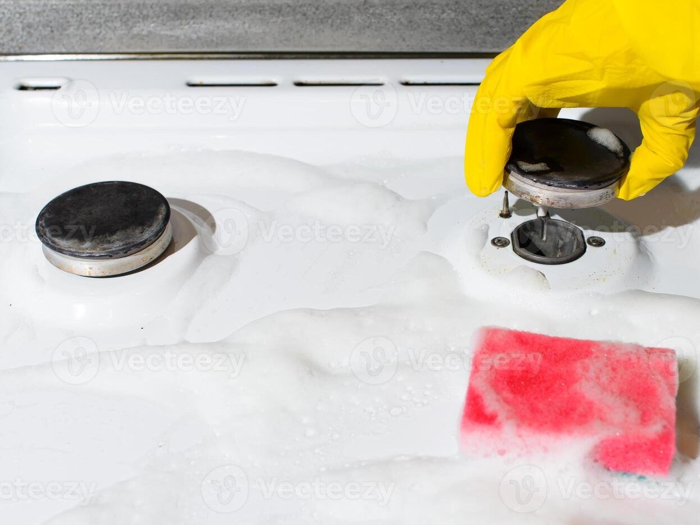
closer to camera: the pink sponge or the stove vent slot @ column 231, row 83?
pink sponge
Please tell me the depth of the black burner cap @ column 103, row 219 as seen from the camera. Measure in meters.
0.591
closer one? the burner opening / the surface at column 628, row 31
surface at column 628, row 31
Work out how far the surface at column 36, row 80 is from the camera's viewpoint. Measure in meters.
0.686
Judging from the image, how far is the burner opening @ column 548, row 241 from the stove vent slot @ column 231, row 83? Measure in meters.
0.225
